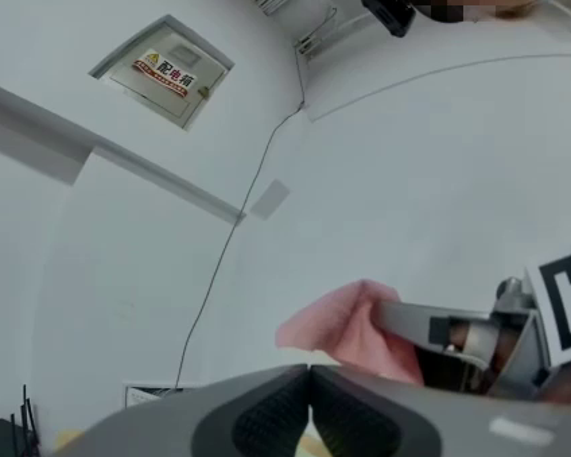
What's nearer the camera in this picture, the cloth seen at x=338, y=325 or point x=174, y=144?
The cloth seen at x=338, y=325

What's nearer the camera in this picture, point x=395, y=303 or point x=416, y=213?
Point x=395, y=303

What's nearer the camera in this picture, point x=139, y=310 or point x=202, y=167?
Point x=139, y=310

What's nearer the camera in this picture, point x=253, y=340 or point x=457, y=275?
Point x=457, y=275

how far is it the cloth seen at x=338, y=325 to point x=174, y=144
About 867 mm

